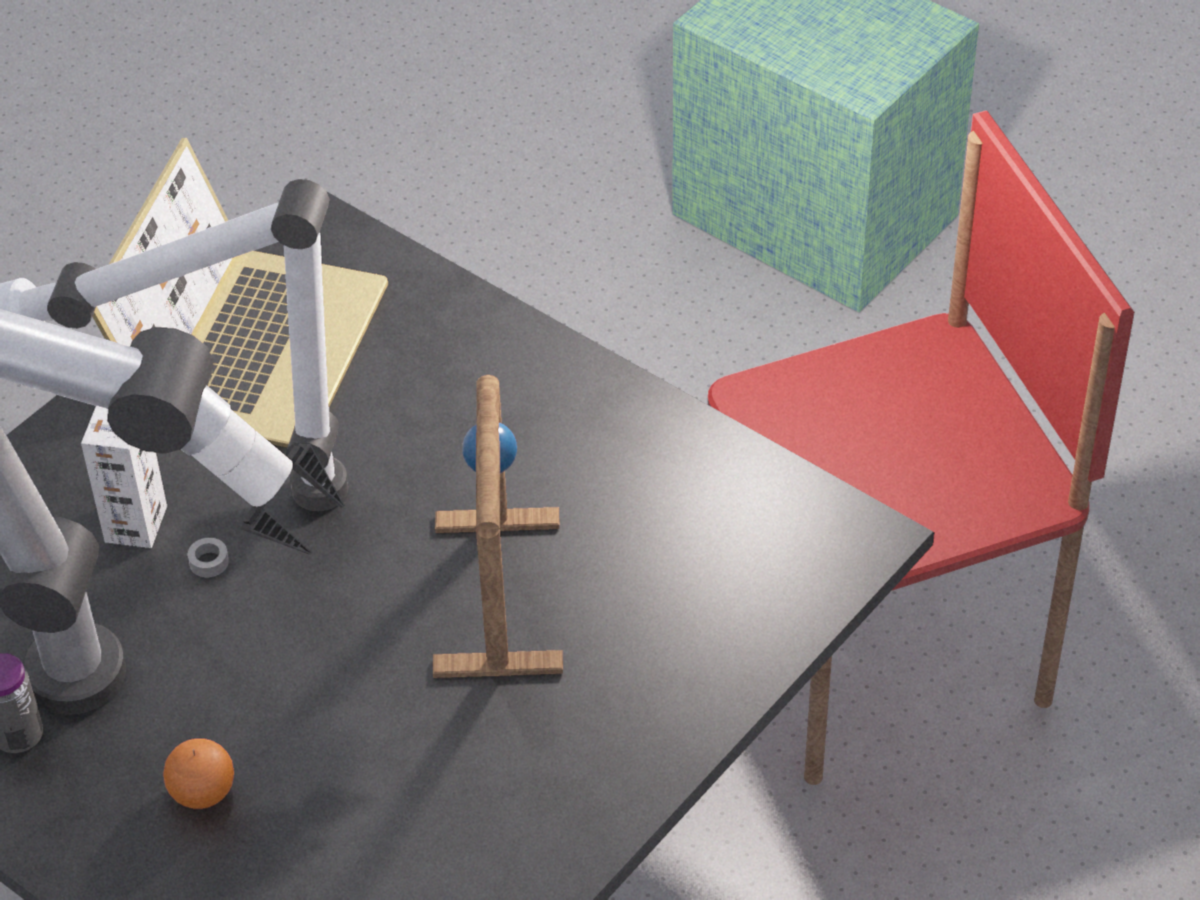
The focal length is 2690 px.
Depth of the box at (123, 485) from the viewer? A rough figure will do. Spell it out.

Eleven feet.

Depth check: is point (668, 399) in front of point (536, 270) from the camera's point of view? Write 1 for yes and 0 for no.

1

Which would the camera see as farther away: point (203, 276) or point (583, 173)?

Point (583, 173).

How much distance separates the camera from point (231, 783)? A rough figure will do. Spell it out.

Ten feet.

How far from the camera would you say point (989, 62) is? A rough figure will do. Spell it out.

Seventeen feet.

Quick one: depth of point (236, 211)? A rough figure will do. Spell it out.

Sixteen feet.

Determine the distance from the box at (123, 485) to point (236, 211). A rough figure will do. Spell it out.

Five feet.

